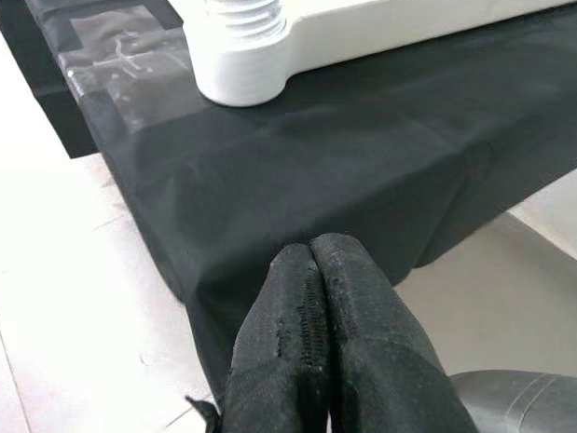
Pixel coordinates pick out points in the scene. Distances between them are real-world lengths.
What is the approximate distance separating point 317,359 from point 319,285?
1.7cm

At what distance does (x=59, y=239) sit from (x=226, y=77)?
2.741 ft

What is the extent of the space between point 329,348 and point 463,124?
0.26m

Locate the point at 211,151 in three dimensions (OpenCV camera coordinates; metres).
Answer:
(-0.048, -0.041, 0.235)

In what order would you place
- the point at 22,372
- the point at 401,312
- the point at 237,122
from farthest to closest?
the point at 22,372 → the point at 237,122 → the point at 401,312

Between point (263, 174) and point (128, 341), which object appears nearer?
point (263, 174)

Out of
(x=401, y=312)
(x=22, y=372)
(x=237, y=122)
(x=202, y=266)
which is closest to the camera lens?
(x=401, y=312)

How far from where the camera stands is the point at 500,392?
318 mm

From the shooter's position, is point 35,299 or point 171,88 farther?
point 35,299

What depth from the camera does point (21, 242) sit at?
2.882 ft

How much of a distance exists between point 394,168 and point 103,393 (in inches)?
29.24

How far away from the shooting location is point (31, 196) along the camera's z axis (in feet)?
3.08

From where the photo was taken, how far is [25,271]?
844 millimetres

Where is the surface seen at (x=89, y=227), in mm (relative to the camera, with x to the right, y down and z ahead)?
(-482, 28, 904)

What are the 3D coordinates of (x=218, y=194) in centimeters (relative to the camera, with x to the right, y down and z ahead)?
(-4.0, -1.3, 21.5)

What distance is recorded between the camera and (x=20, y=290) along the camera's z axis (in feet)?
2.69

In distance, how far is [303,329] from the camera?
0.06 meters

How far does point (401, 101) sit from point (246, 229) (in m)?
0.16

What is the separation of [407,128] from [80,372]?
77.9 centimetres

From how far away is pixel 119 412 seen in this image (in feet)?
2.30

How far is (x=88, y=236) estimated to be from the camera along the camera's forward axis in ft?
2.93

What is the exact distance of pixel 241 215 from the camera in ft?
0.68

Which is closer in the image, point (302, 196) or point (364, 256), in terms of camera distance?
point (364, 256)
